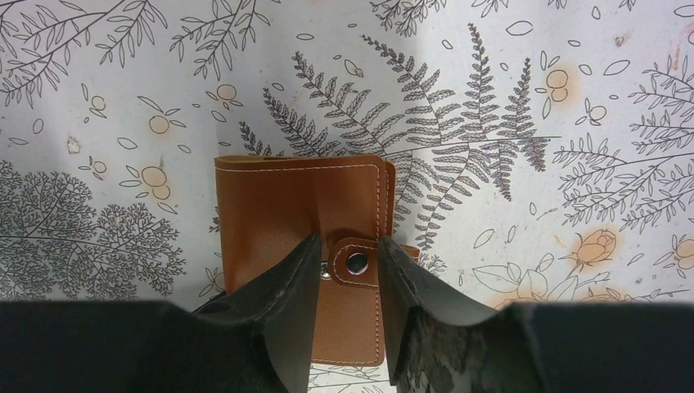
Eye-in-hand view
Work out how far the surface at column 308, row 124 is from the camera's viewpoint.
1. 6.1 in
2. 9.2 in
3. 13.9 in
1.
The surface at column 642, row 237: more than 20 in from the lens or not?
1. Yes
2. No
2.
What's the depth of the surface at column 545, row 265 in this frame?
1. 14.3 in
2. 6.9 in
2.
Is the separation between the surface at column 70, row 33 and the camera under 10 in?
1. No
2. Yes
2.
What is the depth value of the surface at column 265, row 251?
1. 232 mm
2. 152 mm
2.
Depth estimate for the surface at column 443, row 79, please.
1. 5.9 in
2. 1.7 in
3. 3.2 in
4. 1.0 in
1.
